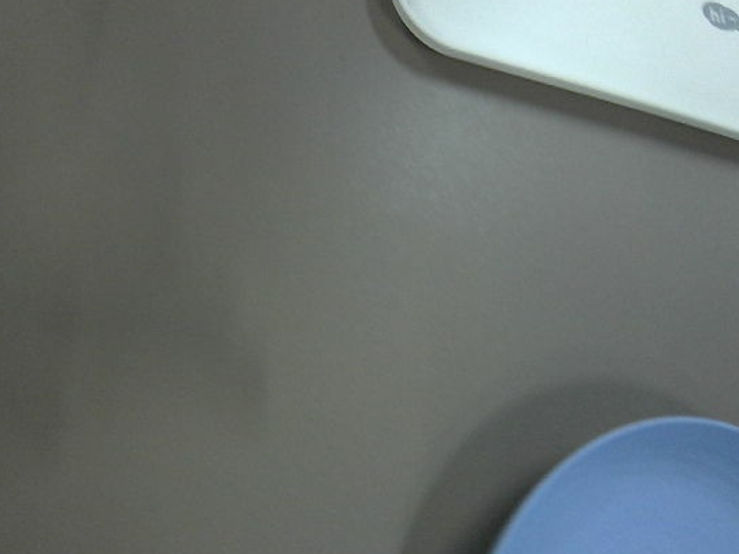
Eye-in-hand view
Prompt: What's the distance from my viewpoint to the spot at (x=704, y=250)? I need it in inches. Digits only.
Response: 13.1

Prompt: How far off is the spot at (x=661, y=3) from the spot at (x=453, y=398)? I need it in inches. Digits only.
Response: 9.9

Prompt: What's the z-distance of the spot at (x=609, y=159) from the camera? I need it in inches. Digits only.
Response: 12.8

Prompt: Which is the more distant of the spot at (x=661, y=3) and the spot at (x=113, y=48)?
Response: spot at (x=661, y=3)

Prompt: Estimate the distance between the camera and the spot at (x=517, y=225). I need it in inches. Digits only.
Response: 11.8

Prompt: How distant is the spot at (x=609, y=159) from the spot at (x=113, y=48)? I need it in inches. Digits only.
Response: 9.3

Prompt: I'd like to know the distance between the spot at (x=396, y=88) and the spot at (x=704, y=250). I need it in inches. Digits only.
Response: 7.0

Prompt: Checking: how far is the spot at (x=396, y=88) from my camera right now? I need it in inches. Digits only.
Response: 11.7

